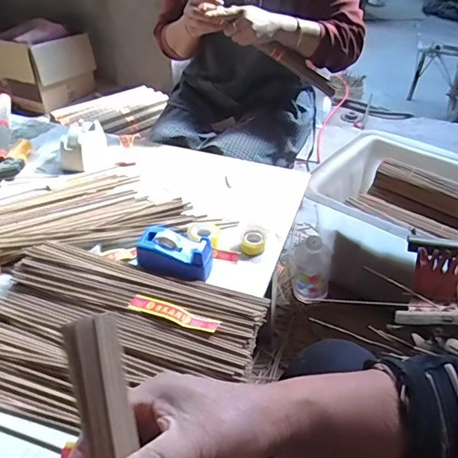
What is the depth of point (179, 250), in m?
0.606
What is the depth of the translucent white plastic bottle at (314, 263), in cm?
117.9
